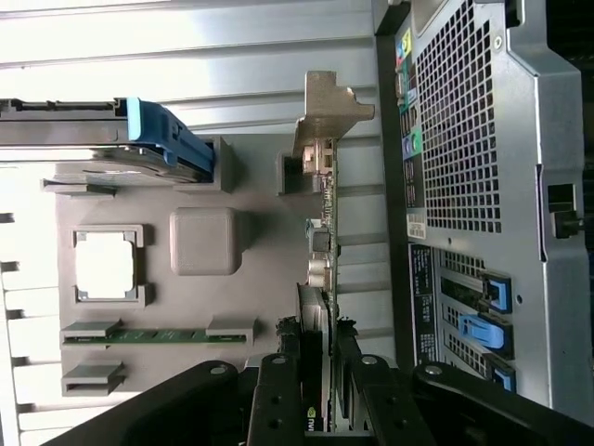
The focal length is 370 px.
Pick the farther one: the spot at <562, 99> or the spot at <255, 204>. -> The spot at <255, 204>
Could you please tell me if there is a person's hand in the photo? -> No, there is no person's hand in the photo.
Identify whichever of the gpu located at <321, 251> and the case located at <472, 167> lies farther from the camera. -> The case
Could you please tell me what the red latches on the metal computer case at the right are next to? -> The latches on the case are actually blue, not red, and they sit beside the slots in its metal panel.
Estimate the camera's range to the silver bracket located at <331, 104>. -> Around 4.7 inches
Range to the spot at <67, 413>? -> Around 12.0 inches
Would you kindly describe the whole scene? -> A black gripper reaches in from the bottom and holds an upright circuit card with a metal bracket. To the left, a grey holder with computer parts rests on a ridged, light-coloured surface. A metal computer case with a mesh panel stands on the right.
